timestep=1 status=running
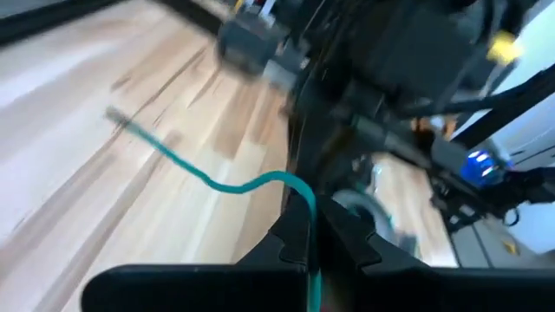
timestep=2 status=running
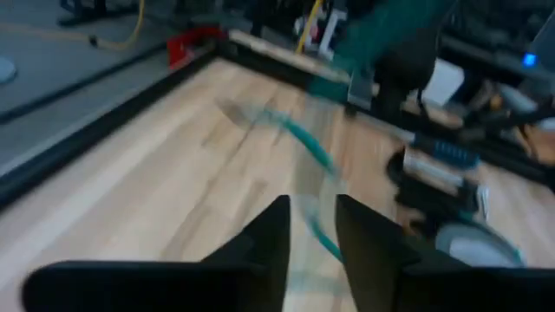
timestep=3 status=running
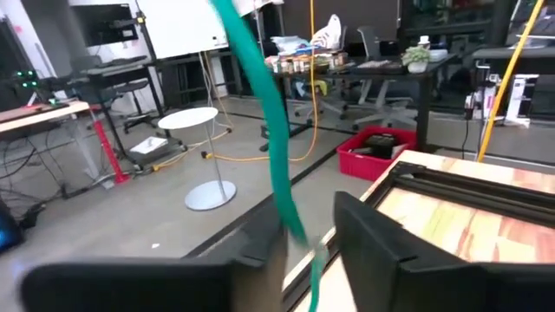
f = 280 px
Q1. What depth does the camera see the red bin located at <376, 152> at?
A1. ~221.8 centimetres

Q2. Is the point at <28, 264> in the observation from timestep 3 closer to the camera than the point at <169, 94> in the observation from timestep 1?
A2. No

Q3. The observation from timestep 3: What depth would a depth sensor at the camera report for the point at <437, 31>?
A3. ~300.7 centimetres

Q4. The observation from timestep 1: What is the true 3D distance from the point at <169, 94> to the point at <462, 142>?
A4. ~61.2 centimetres

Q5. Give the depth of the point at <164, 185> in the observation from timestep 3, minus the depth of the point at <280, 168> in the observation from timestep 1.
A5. 201.6 centimetres

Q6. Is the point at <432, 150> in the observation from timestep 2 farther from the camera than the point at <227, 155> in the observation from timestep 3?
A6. No

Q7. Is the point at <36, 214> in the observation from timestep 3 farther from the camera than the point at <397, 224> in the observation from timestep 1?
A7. Yes

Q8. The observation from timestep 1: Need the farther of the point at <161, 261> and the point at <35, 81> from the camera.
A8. The point at <35, 81>

